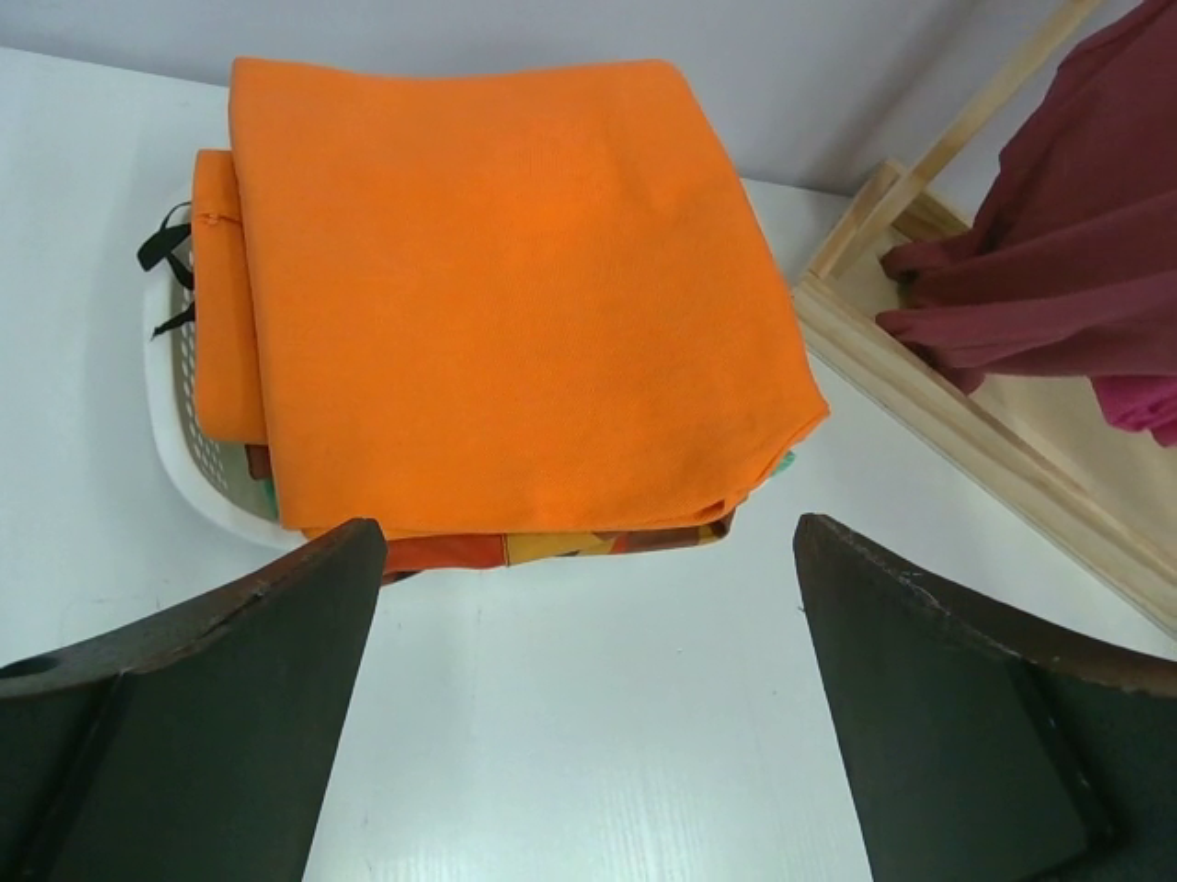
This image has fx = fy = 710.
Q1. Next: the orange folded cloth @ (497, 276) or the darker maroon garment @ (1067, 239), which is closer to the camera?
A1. orange folded cloth

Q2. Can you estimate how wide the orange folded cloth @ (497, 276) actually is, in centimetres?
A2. 28.4

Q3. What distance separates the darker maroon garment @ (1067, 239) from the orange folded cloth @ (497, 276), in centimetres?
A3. 36.7

